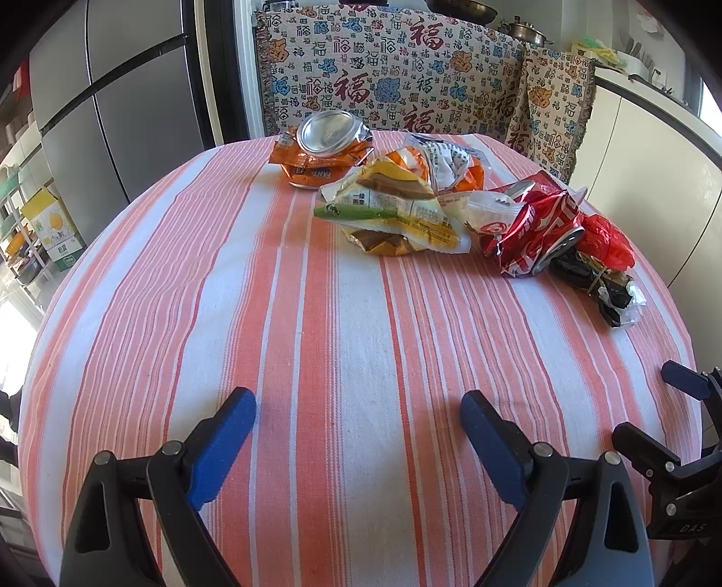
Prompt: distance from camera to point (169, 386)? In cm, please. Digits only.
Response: 10.7

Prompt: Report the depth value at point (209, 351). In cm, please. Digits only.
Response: 12.0

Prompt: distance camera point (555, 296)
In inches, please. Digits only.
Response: 5.7

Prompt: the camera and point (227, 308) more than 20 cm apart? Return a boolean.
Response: false

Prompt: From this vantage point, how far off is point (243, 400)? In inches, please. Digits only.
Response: 3.7

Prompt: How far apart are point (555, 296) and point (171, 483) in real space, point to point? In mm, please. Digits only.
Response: 207

